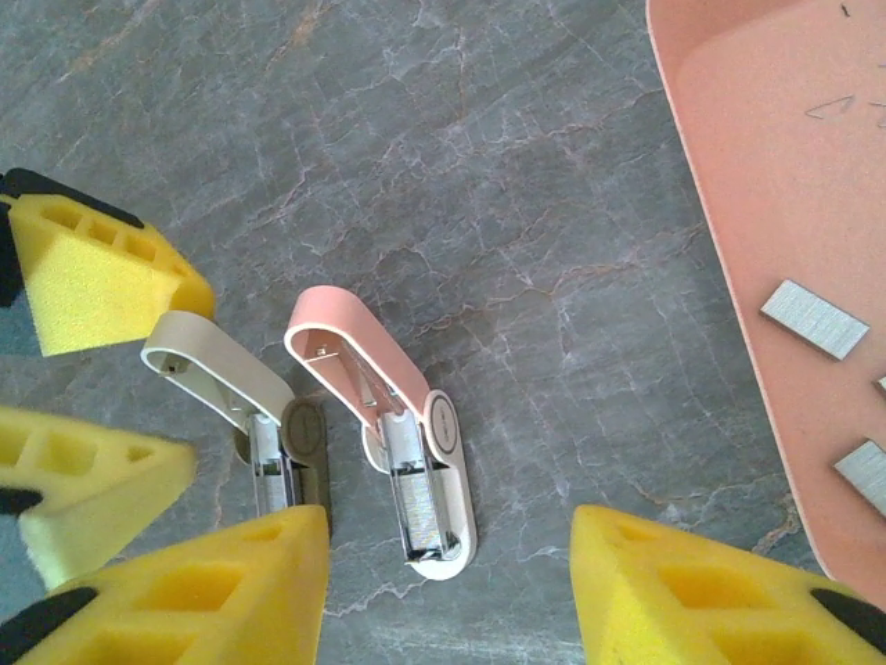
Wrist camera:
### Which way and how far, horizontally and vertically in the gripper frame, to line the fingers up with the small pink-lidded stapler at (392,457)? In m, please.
Aligning the claw with the small pink-lidded stapler at (392,457) in the gripper frame takes 0.020 m to the left and 0.053 m down.

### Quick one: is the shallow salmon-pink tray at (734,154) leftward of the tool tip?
no

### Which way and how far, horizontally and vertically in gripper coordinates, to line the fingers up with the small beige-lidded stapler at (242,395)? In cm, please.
To line the gripper up with the small beige-lidded stapler at (242,395) in its own frame, it should move 7.3 cm to the left and 3.2 cm down.

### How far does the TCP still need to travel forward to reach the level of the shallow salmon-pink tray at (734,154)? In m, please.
That'd be 0.113 m.

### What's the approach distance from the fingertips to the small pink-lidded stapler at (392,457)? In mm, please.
84 mm more.

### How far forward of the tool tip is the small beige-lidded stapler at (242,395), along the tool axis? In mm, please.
The small beige-lidded stapler at (242,395) is 92 mm ahead.

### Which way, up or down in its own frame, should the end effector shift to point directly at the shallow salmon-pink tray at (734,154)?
To aim directly at the shallow salmon-pink tray at (734,154), the end effector must shift, in its own frame, up.

